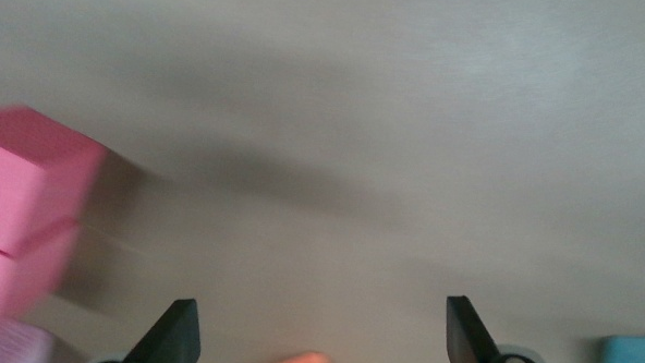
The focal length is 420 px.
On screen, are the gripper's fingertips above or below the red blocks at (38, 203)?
below
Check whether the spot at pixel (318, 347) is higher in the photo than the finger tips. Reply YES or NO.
NO
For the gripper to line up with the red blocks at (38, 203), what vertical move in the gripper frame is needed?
up: 1.8 centimetres
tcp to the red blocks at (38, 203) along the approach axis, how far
8.8 centimetres
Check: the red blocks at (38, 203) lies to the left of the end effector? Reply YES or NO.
YES
